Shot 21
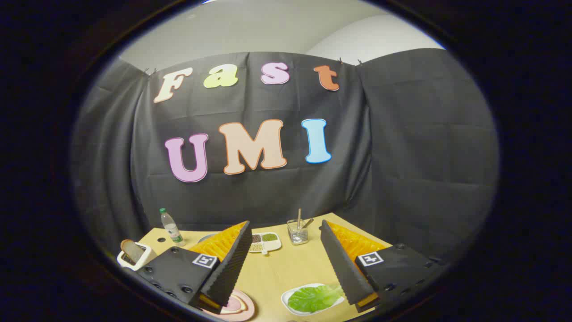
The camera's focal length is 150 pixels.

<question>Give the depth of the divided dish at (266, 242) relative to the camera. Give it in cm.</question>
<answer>56.0 cm</answer>
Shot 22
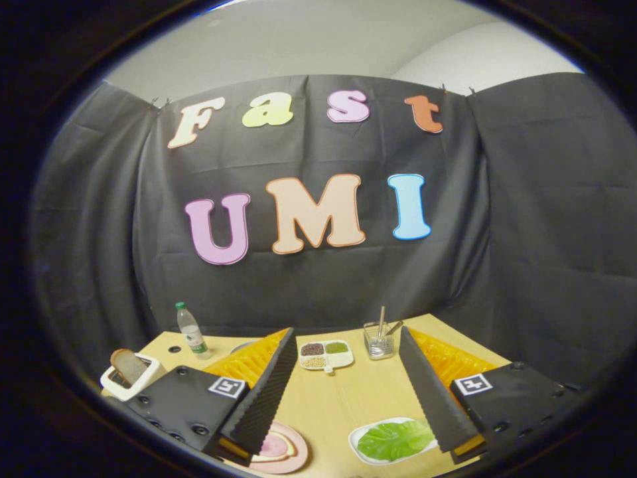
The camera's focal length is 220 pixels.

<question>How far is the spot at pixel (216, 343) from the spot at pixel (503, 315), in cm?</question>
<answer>121.4 cm</answer>
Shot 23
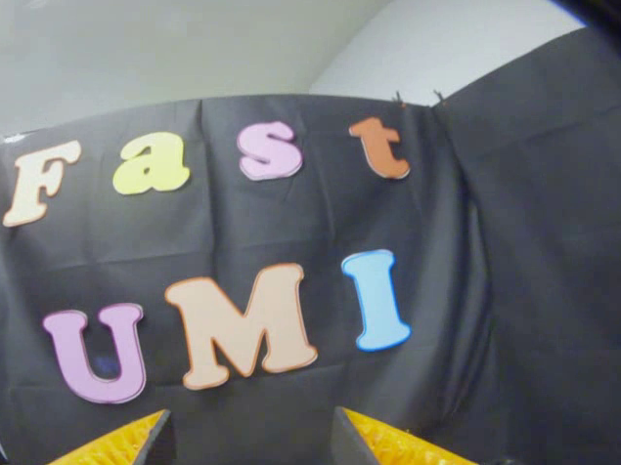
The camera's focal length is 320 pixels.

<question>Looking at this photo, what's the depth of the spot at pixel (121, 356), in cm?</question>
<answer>60.7 cm</answer>
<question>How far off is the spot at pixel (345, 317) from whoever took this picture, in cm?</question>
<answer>76.7 cm</answer>
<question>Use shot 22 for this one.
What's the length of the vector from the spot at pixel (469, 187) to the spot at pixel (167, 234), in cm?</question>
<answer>127.9 cm</answer>
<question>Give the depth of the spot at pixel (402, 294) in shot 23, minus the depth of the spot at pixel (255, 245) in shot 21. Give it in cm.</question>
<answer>29.1 cm</answer>
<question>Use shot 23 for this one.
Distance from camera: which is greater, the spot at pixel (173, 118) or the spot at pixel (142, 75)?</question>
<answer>the spot at pixel (142, 75)</answer>
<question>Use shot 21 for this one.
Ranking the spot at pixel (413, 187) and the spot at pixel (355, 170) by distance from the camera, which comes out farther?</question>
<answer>the spot at pixel (355, 170)</answer>
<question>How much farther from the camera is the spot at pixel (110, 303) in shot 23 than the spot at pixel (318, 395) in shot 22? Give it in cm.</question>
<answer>24.6 cm</answer>
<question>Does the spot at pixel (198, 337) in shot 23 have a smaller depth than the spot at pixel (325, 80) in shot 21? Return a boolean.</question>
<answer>true</answer>
